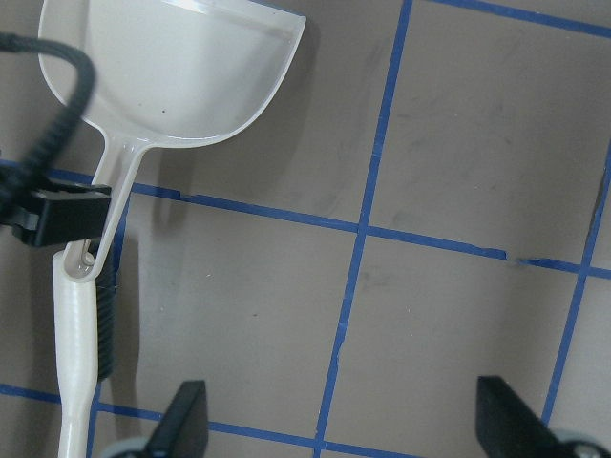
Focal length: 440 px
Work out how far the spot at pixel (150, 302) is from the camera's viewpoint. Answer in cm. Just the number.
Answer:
46.0
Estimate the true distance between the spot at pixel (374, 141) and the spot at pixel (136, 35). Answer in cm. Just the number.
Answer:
25.4
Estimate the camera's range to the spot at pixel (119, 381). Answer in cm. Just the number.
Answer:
46.7
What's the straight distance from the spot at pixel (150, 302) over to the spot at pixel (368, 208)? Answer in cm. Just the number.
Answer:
24.7
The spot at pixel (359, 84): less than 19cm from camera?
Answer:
No.
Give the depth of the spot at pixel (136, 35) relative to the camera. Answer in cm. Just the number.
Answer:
42.7
